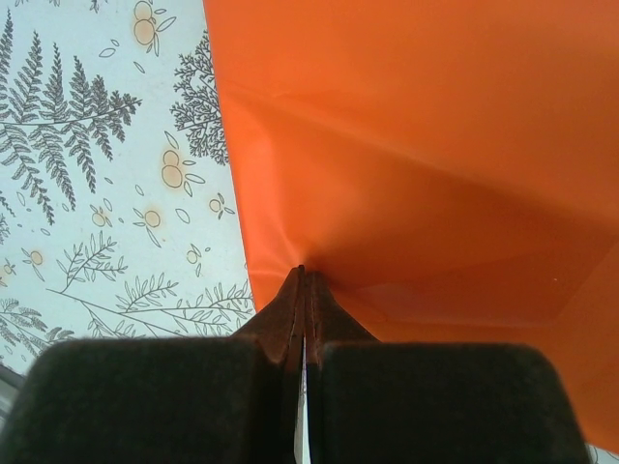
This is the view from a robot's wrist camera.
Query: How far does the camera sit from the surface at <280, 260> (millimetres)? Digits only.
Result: 157
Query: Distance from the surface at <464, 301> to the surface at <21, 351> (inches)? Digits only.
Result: 10
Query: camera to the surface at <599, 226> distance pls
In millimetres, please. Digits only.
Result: 115
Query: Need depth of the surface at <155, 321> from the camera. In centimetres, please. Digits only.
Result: 19
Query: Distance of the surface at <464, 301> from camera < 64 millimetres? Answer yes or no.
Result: no
